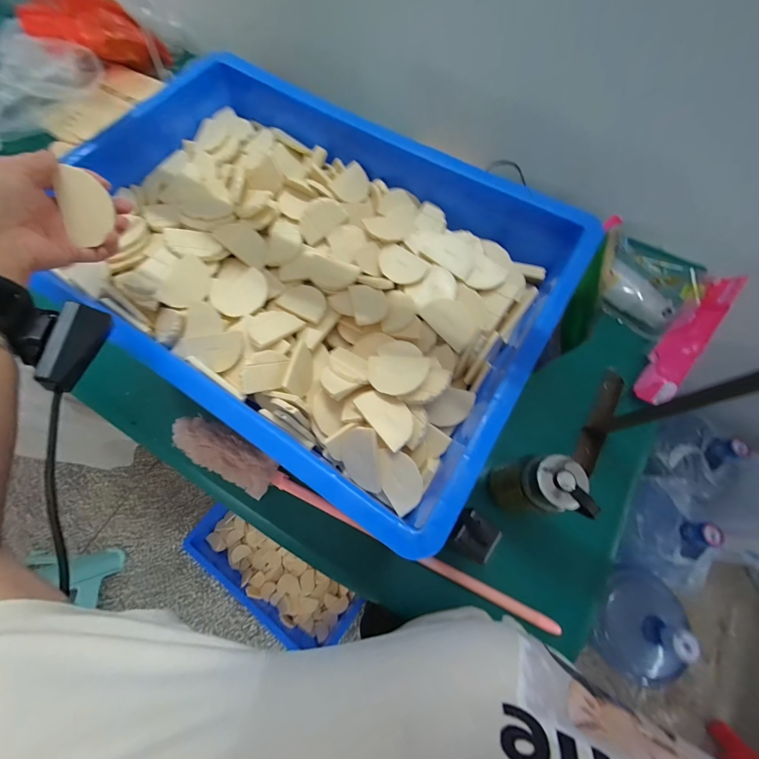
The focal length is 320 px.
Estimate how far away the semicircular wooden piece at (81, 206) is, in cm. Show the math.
Edges: (66, 164), (92, 249)
Physical span ~ 8.3 cm
Span in pixels = sqrt((92 - 66)**2 + (249 - 164)**2) = 89 px
Distance from the camera = focal length * physical span / span in pixels = 320 * 8.3 / 89 = 29.8 cm
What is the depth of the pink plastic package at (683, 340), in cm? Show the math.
Edges: (726, 277), (644, 402)
Physical span ~ 27.3 cm
Span in pixels = sqrt((726 - 644)**2 + (402 - 277)**2) = 149 px
Distance from the camera = focal length * physical span / span in pixels = 320 * 27.3 / 149 = 58.6 cm
